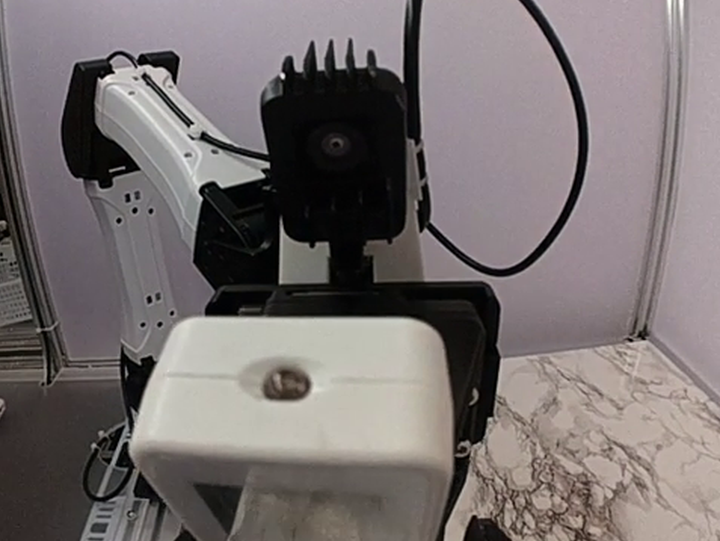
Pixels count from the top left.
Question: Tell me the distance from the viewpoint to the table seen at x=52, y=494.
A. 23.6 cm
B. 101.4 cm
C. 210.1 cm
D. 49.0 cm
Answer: D

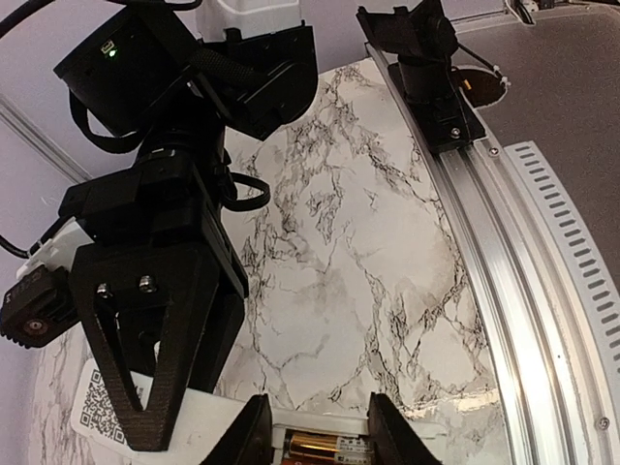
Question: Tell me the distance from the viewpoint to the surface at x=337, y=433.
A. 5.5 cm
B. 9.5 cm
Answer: B

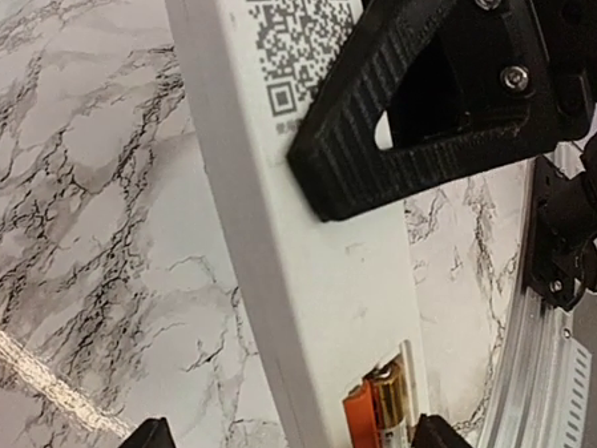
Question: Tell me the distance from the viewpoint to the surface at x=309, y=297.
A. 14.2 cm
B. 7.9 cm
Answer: B

